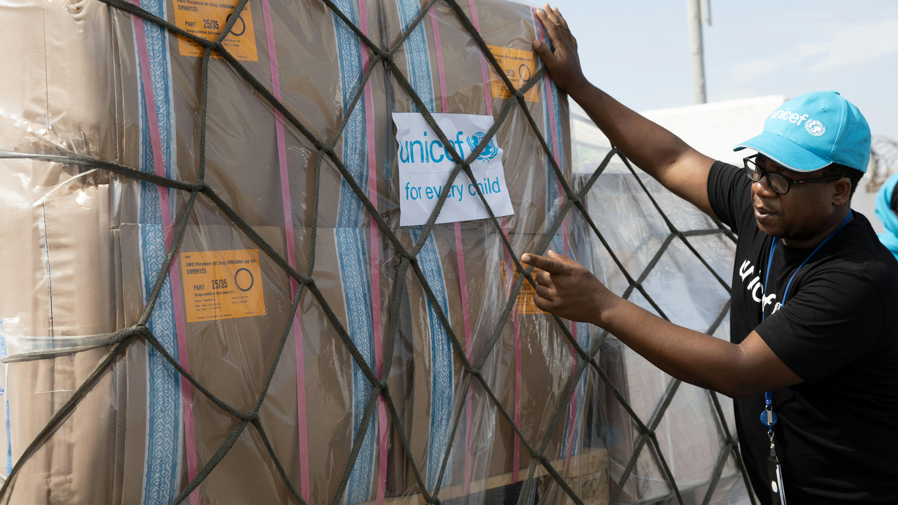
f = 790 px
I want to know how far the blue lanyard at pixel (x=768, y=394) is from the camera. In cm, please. That's 155.2cm.
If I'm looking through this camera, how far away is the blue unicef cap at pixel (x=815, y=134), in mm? About 1440mm.
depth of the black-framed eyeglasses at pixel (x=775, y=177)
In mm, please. Around 1474mm.
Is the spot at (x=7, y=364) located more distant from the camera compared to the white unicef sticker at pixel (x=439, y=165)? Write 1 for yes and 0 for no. 0
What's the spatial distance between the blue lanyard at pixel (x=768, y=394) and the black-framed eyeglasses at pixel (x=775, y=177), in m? Roughly 0.427m.
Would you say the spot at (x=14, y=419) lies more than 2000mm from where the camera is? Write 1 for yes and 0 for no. 0
